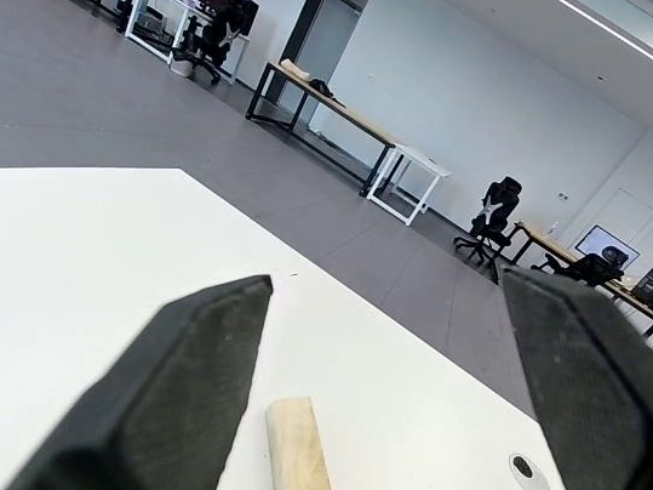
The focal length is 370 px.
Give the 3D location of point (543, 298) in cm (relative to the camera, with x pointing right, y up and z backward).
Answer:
(4.5, -1.1, -7.1)

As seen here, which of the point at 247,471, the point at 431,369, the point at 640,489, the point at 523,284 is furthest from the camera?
the point at 431,369

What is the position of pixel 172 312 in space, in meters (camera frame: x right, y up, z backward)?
(-0.028, -0.013, -0.071)

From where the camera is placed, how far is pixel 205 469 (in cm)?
6.7

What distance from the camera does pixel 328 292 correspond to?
58.9cm

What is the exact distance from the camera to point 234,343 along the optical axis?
8.1 cm

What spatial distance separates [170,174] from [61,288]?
0.355 m

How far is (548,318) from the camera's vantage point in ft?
0.226

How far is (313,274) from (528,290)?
543 millimetres

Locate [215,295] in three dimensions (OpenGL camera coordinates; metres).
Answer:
(-0.022, -0.010, -0.077)

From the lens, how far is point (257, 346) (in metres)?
0.093

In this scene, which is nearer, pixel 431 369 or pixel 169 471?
pixel 169 471

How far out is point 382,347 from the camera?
0.527 metres

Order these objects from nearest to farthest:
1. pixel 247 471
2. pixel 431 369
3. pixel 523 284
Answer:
1. pixel 523 284
2. pixel 247 471
3. pixel 431 369

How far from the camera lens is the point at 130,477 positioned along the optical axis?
0.049 meters

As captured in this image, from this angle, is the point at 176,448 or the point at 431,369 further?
the point at 431,369

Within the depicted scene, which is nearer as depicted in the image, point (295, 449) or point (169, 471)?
point (169, 471)

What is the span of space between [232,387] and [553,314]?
6.7cm

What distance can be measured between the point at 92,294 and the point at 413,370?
398 millimetres

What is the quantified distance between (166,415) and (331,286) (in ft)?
1.827

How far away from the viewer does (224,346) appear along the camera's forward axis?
2.99 inches

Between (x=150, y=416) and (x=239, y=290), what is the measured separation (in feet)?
0.111

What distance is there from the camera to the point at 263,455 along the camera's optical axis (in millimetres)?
292
